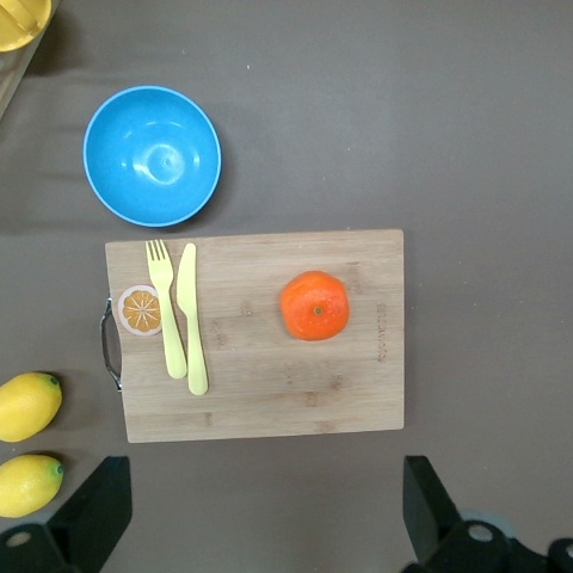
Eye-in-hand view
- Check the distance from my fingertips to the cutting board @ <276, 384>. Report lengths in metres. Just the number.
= 0.378
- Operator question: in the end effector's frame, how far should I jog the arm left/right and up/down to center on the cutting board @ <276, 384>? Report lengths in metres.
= 0.015 left and 0.079 down
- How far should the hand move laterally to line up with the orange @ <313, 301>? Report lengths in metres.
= 0.026 right
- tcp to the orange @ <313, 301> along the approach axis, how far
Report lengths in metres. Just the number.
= 0.302
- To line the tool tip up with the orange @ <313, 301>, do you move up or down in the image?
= up
